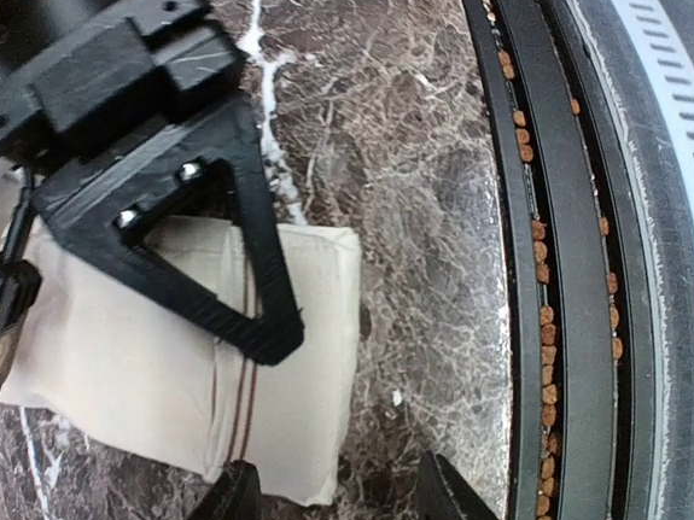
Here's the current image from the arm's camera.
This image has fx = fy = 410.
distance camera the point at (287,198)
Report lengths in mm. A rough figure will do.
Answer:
About 164 mm
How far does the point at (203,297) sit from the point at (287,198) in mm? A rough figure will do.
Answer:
About 65 mm
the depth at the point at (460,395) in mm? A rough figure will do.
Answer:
About 136 mm
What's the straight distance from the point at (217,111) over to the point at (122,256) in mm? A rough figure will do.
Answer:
About 46 mm
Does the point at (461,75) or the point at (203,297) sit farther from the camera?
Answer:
The point at (461,75)
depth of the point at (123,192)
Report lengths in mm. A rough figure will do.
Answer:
About 95 mm
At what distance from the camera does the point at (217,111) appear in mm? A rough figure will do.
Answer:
About 102 mm
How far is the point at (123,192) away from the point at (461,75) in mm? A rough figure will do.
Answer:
About 147 mm
